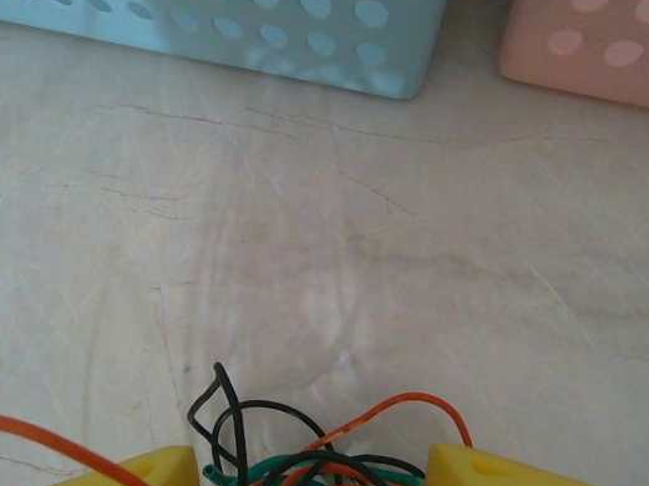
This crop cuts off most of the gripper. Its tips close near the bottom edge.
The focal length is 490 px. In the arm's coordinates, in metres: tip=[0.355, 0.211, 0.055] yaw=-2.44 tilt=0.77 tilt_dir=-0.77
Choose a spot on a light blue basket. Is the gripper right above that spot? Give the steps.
Light blue basket: pixel (360, 38)
Going straight down, the gripper lands at: (320, 464)
Gap right in the picture ≈ 0.014 m
Gap up in the picture ≈ 0.108 m
Picture right, in the arm's axes = (cos(yaw), sin(yaw)) = (cos(-2.44), sin(-2.44)) = (-0.764, -0.645)
Picture up, in the arm's axes = (-sin(yaw), cos(yaw)) = (0.645, -0.764)
Move = gap right * picture right + gap up * picture up = 0.014 * (-0.764, -0.645) + 0.108 * (0.645, -0.764) = (0.059, -0.092) m
Goal = tip + move = (0.355, 0.211) + (0.059, -0.092) = (0.414, 0.119) m
Distance to move = sqrt(0.059^2 + (-0.092)^2) = 0.109 m
Lined up (within 0.02 m)? 0.109 >= 0.02, so no
